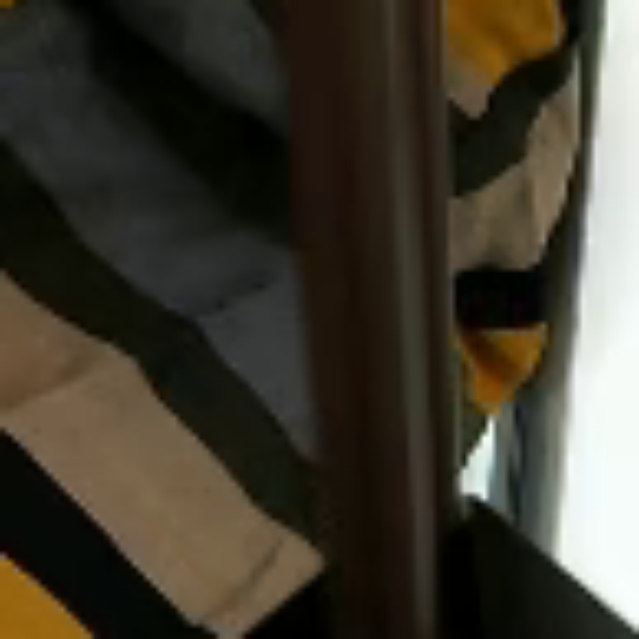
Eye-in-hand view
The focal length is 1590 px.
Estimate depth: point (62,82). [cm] 24.4 cm
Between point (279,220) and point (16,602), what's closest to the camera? Point (16,602)
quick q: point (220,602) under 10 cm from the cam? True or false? False
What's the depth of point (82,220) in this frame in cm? 24.9 cm
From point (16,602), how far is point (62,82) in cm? 7.9 cm
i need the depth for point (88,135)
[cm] 24.8 cm
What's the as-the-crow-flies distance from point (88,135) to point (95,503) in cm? 5.7 cm
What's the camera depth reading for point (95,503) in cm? 24.0 cm
